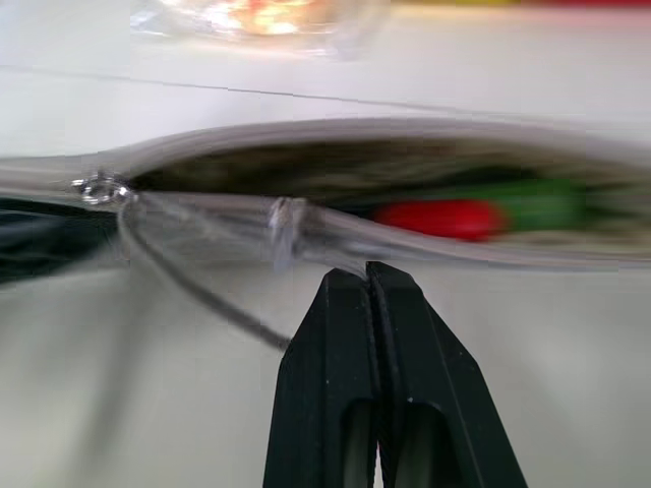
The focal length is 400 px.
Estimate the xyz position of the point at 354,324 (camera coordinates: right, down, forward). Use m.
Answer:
(0.006, 0.014, 0.069)

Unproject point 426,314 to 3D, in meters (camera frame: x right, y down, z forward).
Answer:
(0.019, 0.013, 0.071)

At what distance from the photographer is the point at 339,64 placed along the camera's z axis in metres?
0.306

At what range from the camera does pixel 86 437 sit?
0.489ft

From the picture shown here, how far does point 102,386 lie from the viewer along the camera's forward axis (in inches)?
6.25

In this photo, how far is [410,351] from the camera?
0.211 ft

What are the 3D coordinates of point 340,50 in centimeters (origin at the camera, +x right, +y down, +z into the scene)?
(1.6, -15.5, 31.8)

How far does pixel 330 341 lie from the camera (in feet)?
0.214

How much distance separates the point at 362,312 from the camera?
0.072m

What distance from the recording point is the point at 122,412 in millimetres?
152

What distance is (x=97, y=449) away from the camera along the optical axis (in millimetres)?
146

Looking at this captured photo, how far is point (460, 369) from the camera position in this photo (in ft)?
0.207
